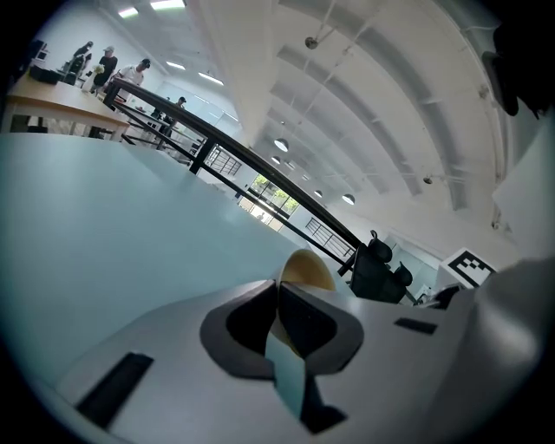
Distance (point [395, 205], point [335, 131]) (m): 3.22
distance camera to point [395, 205] (m): 3.57
point [358, 233] or point [341, 127] nearer camera: point [341, 127]
camera-to-point [398, 202] distance (m): 3.50
point [355, 138] depth (m): 3.12
